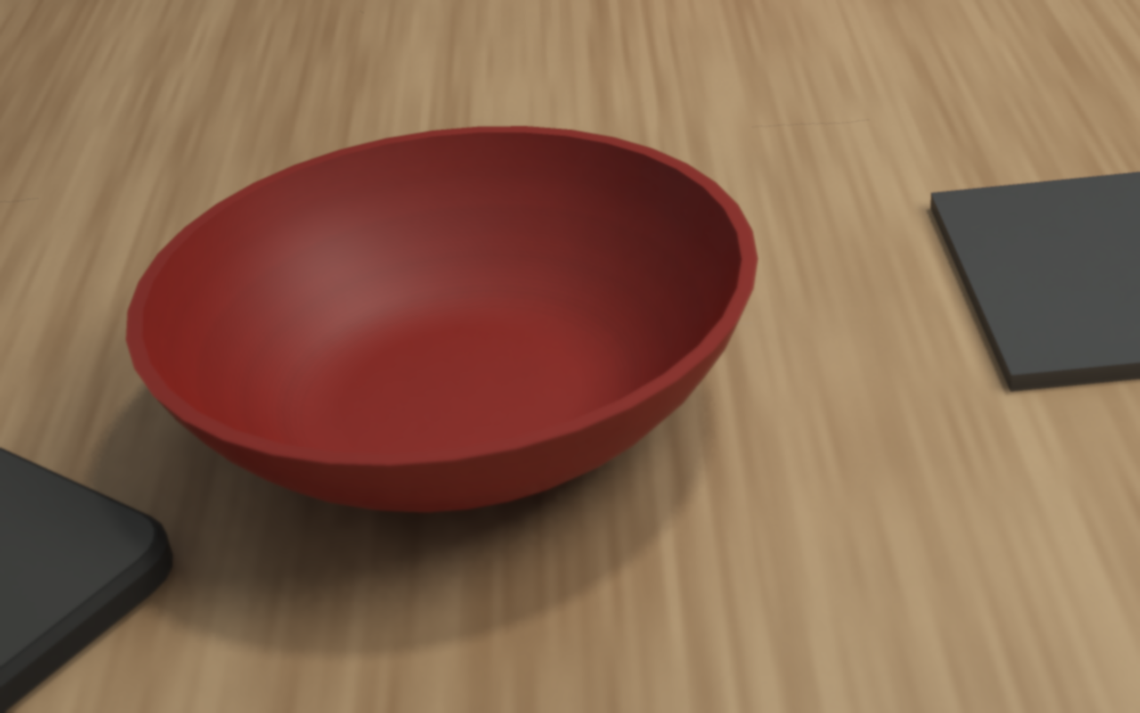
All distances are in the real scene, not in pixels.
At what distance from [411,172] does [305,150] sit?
0.08m

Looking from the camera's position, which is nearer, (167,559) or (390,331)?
(167,559)

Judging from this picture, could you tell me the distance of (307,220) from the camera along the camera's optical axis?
0.37 m

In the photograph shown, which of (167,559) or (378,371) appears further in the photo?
(378,371)

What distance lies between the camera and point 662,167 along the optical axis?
353mm

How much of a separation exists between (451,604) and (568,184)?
0.353 ft

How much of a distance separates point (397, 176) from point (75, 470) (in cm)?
9.1

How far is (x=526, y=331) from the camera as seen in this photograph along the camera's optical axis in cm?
35.9

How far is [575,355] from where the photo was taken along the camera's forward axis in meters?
0.35

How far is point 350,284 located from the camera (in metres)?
0.37

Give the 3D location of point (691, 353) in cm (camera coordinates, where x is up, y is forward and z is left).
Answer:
(0.1, 29.6, -2.1)

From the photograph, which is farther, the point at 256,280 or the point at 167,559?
the point at 256,280

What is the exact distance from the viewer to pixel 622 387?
0.34 meters

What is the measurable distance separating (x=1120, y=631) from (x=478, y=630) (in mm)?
104

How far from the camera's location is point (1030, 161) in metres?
0.41

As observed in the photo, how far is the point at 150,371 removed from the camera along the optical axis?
0.31 meters

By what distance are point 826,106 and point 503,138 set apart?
0.10 m

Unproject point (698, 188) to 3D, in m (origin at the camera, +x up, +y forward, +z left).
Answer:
(0.033, 0.345, -0.025)

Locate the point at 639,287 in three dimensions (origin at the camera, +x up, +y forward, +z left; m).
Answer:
(0.014, 0.354, -0.014)

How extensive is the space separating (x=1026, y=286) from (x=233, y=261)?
0.16 m

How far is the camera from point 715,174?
1.362ft
